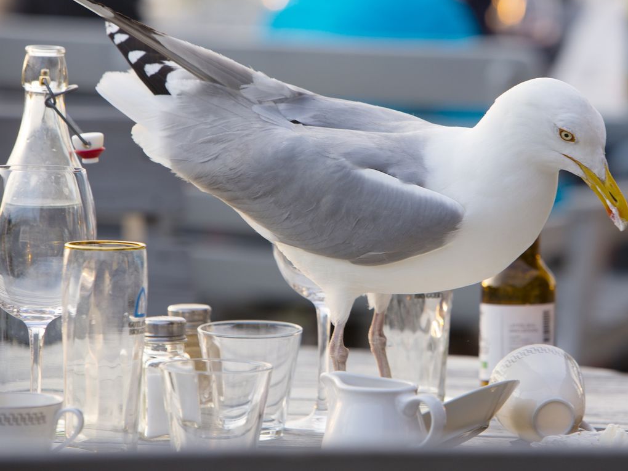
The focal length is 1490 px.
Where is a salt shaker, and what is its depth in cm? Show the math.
Pixel: (152, 382)
Edge pixels: (148, 439), (168, 316)
Size in pixels = √((168 - 148)² + (439 - 316)²) = 125 px
Real size ≈ 10.3 cm
Distance from the camera = focal length × real size / size in pixels = 1490 × 10.3 / 125 = 122.8 cm
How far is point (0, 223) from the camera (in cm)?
119.6
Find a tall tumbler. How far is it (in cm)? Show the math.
Pixel: (104, 338)
Edge pixels: (104, 241), (106, 449)
Size in pixels = √((106 - 104)² + (449 - 241)²) = 208 px
Real size ≈ 15.9 cm
Distance from the camera = focal length × real size / size in pixels = 1490 × 15.9 / 208 = 113.9 cm
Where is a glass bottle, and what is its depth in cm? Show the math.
Pixel: (515, 310)
Edge pixels: (483, 384), (537, 237)
Size in pixels = √((537 - 483)² + (384 - 237)²) = 157 px
Real size ≈ 14.2 cm
Distance from the camera = focal length × real size / size in pixels = 1490 × 14.2 / 157 = 134.8 cm
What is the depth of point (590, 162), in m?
1.170
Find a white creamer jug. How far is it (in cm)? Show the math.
Pixel: (379, 414)
Edge pixels: (329, 404), (444, 425)
Size in pixels = √((444 - 329)² + (425 - 404)²) = 117 px
Real size ≈ 8.5 cm
Distance from the camera = focal length × real size / size in pixels = 1490 × 8.5 / 117 = 108.2 cm
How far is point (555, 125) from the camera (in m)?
1.164
